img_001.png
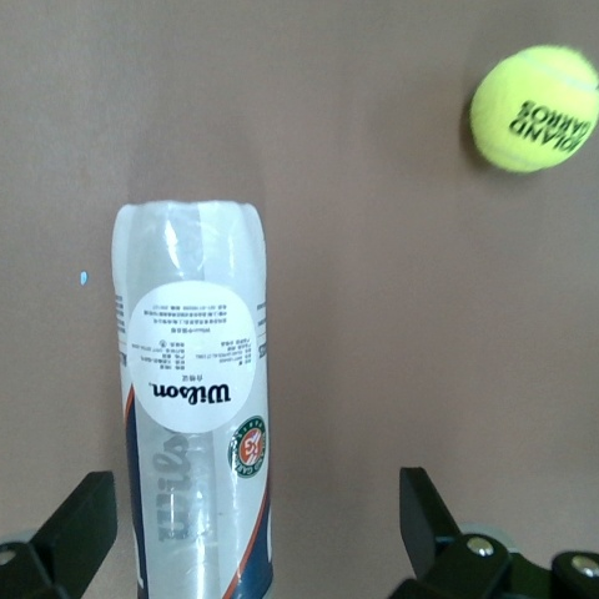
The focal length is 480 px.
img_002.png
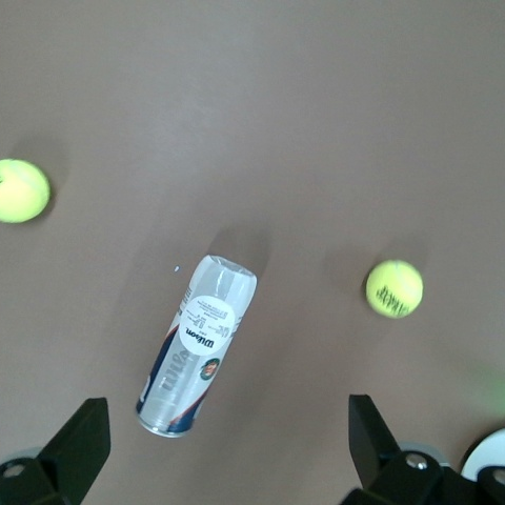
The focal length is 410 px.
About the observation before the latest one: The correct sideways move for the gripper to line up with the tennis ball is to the right.
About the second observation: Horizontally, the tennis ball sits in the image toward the left.
